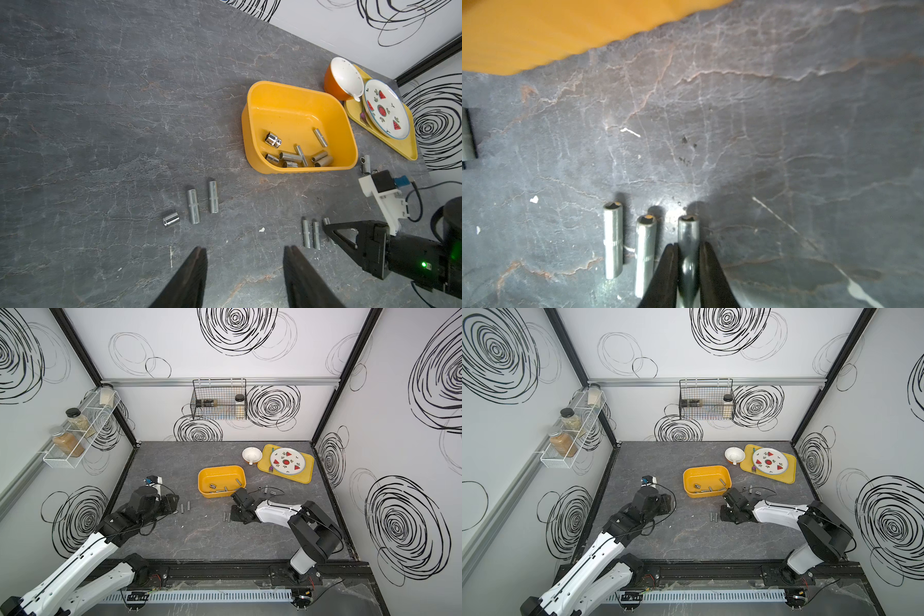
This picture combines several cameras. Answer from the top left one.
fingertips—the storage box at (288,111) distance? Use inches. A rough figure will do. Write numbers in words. fourteen inches
